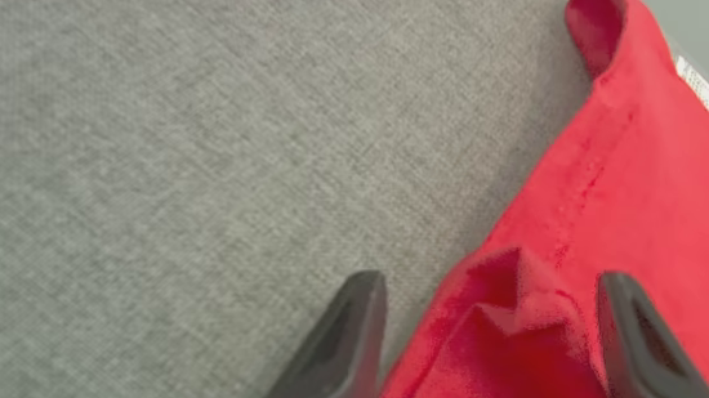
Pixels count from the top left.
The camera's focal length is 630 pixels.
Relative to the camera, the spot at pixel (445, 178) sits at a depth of 0.14 metres.
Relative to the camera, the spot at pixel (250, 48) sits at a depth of 0.13 metres.
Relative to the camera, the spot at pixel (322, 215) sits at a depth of 0.12 metres.
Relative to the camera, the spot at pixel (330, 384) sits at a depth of 0.08 metres.
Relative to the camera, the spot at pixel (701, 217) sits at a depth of 0.16 metres.
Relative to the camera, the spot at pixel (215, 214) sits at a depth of 0.11 metres.
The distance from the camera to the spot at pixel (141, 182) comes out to 0.11 metres.
